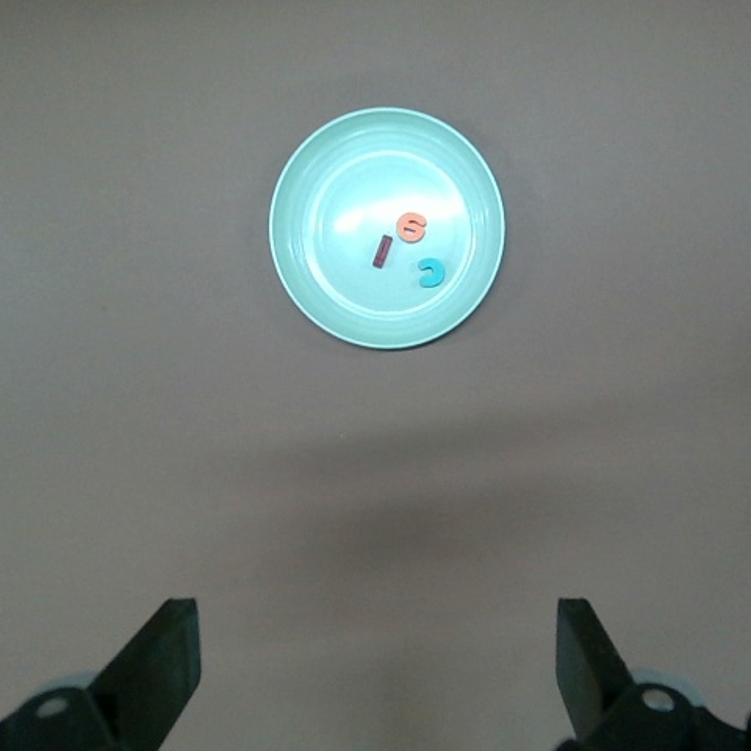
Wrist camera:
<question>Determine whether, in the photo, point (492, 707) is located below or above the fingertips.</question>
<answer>below</answer>
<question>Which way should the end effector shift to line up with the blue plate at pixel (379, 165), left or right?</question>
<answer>left</answer>
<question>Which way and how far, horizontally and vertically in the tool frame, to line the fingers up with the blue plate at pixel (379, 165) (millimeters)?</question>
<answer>23 millimeters to the left / 215 millimeters up</answer>
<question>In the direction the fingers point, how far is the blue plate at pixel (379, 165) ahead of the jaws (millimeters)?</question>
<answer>371 millimeters</answer>
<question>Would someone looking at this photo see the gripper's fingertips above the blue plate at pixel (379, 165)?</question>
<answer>no</answer>
